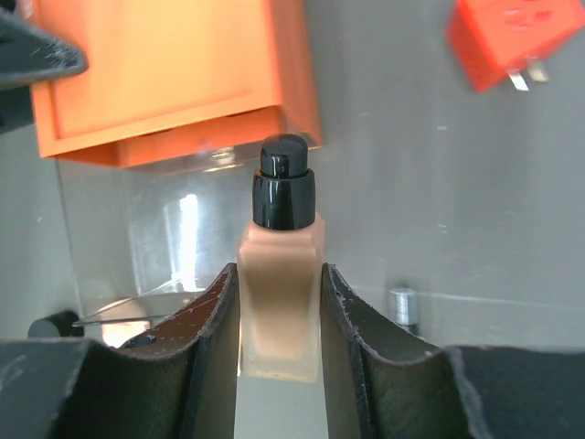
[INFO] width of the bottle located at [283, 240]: 3.1 centimeters
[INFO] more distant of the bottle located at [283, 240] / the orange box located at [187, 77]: the orange box
